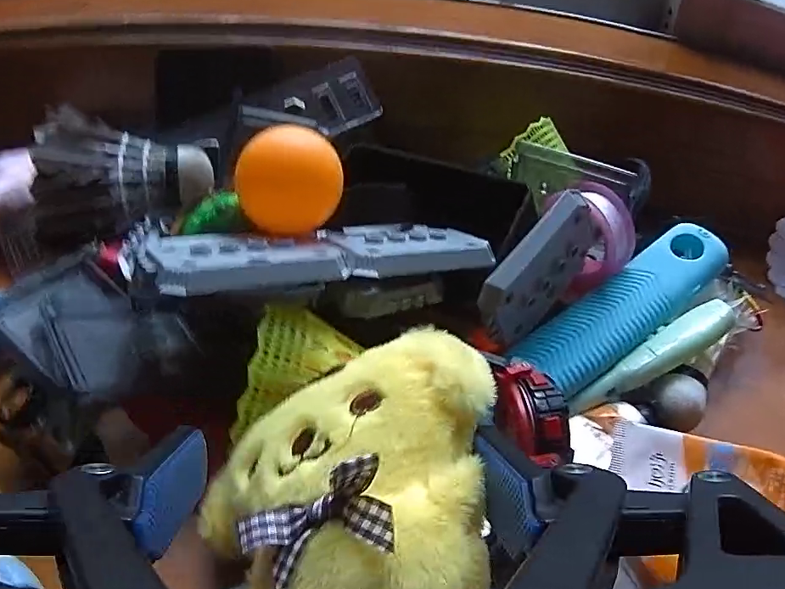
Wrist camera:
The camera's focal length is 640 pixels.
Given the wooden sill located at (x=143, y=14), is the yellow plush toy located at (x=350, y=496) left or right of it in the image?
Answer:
right
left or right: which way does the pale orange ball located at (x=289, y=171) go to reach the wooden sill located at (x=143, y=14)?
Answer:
left
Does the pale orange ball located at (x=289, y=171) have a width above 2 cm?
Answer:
yep
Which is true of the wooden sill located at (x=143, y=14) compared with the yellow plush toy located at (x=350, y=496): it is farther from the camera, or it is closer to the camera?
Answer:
farther
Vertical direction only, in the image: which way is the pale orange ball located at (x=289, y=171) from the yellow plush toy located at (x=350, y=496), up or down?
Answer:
up
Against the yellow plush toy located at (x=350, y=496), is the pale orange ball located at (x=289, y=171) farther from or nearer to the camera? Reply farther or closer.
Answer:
farther
